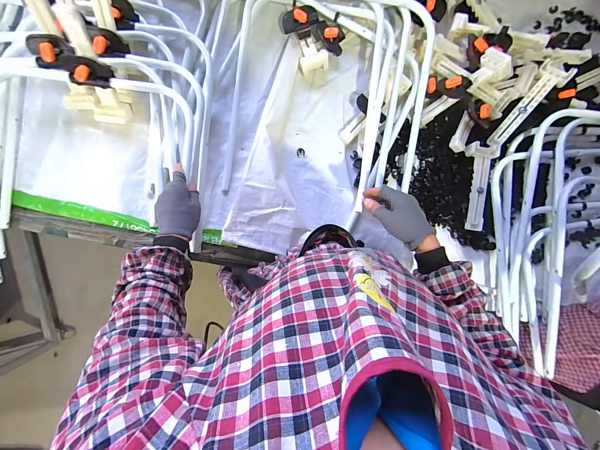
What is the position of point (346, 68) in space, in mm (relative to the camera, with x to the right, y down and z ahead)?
(111, -376, 656)

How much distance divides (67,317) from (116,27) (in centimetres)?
142.9

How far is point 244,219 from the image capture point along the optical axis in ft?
1.918

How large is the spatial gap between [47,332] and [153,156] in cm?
115.3

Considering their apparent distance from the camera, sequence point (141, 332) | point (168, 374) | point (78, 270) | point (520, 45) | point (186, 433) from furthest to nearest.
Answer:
point (78, 270), point (520, 45), point (141, 332), point (168, 374), point (186, 433)

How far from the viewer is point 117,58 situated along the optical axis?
528 millimetres

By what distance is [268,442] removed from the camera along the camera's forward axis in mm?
141

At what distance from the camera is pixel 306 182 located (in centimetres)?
63.9

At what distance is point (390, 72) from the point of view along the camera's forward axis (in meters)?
0.620

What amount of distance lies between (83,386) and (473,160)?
2.532 ft

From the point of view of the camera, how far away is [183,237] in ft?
1.568

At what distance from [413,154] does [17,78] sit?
86.4 centimetres

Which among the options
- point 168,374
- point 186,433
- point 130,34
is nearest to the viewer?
point 186,433

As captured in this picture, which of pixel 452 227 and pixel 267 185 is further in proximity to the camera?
pixel 452 227

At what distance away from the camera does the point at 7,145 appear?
1.908 ft

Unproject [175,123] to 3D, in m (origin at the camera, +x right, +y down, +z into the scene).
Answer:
(-0.259, -0.211, 0.568)

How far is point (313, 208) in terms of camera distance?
63.5 cm

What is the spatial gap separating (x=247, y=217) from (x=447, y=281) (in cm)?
38.9

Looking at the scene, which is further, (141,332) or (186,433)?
(141,332)

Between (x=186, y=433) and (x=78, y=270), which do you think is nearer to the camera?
(x=186, y=433)

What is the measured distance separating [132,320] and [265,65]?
59.9 cm

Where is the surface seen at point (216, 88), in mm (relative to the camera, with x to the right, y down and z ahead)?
(-188, -308, 613)

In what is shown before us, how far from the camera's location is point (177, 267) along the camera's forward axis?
1.457ft
